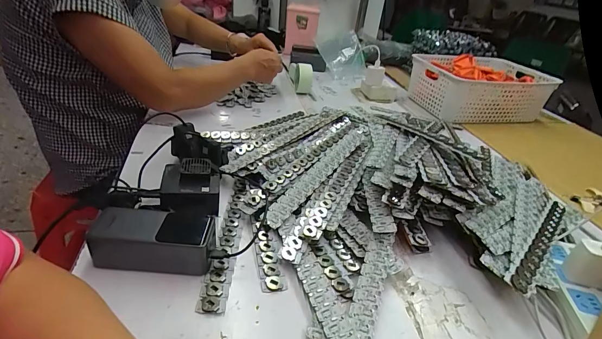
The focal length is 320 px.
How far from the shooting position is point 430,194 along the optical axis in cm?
44.2

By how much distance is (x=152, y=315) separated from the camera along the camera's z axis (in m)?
0.33

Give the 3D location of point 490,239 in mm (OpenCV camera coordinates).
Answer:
(244, 90, 417)

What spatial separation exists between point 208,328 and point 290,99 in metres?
0.70

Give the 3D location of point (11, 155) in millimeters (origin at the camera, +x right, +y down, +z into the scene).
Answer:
(-1666, -83, 1860)

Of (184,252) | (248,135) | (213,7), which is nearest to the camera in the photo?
(184,252)

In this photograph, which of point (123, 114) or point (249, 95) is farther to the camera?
point (249, 95)

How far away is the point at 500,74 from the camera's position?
3.153 ft

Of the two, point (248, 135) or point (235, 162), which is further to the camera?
point (248, 135)

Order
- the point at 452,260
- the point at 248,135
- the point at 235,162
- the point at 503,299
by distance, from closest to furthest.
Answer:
1. the point at 503,299
2. the point at 452,260
3. the point at 235,162
4. the point at 248,135

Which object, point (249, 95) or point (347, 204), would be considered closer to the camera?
point (347, 204)

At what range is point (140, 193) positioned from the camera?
447 mm

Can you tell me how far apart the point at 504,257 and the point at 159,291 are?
0.41 meters

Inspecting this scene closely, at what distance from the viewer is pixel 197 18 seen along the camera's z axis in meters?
1.02

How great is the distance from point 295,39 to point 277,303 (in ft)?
3.93

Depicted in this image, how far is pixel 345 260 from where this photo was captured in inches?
16.14

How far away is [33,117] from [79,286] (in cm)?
64.5

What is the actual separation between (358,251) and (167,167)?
0.29 m

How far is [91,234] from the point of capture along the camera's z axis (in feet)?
1.13

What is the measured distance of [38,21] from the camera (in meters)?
0.60

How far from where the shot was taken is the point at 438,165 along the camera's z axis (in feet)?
1.61

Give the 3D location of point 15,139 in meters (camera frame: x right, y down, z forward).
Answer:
(-1.773, -0.187, 2.006)

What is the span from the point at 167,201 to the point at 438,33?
1.09 metres
